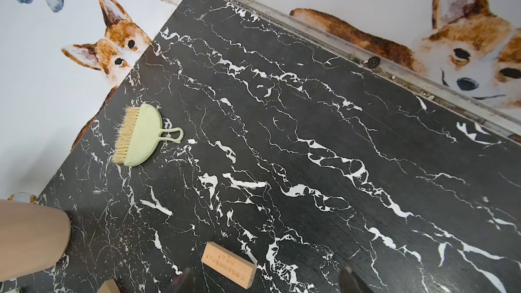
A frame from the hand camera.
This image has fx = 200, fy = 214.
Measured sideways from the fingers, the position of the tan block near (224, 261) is 6.0 cm left.
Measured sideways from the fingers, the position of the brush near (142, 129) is 24.8 cm left.
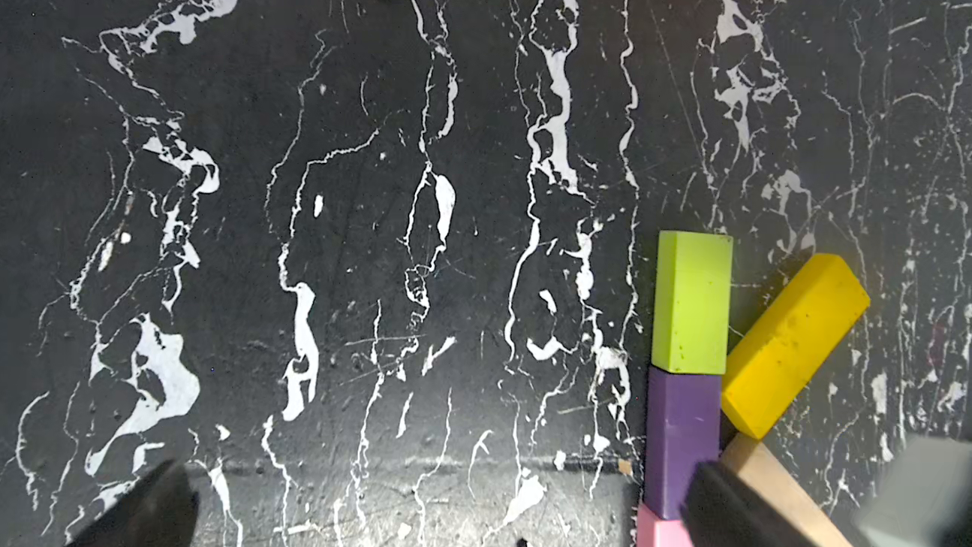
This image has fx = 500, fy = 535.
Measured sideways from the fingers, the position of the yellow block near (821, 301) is 18.3 cm right.
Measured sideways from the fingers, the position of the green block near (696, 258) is 11.5 cm right.
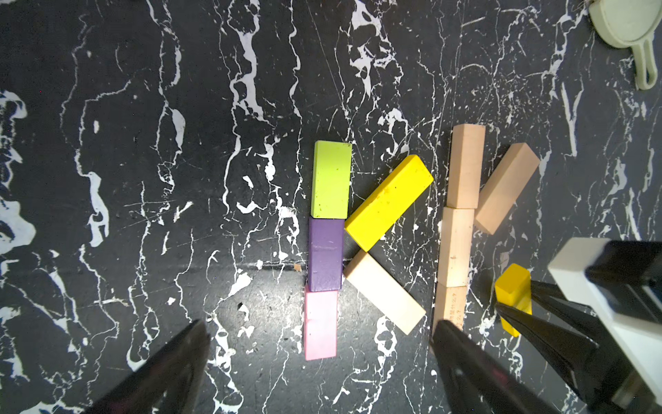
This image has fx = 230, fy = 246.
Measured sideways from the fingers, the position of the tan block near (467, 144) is 13.7 cm right.
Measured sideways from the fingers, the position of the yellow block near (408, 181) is 7.6 cm right.
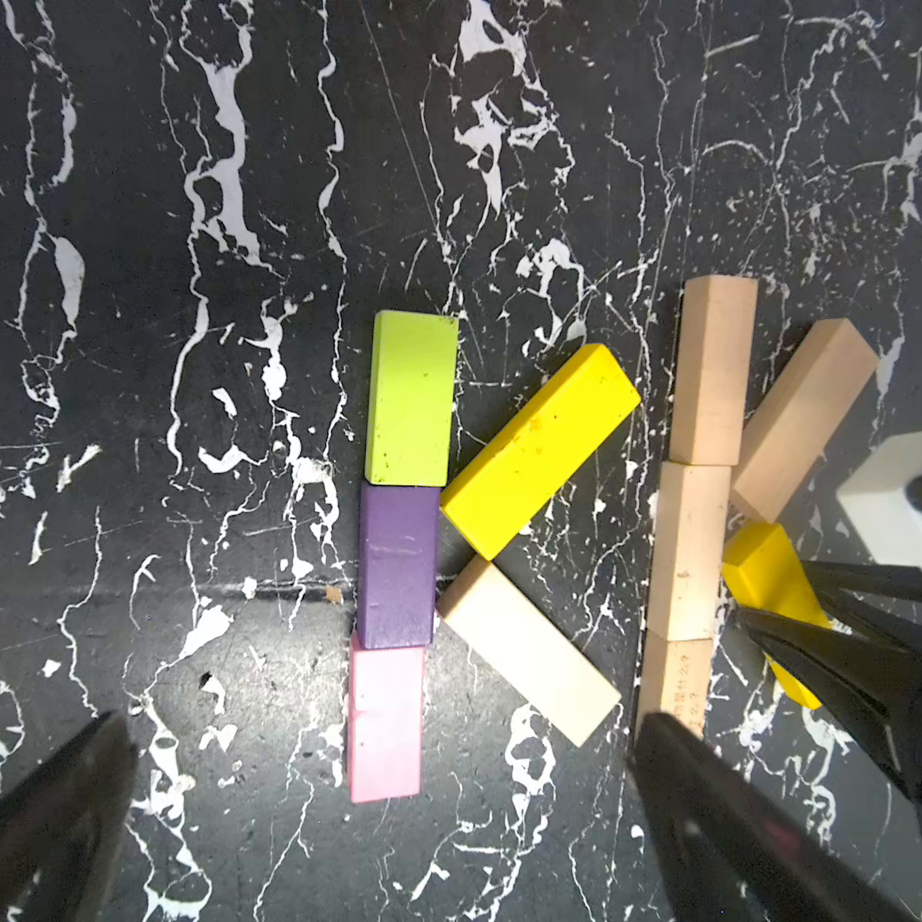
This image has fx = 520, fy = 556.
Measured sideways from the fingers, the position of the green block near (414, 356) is 0.8 cm right.
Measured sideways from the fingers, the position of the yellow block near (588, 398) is 8.0 cm right.
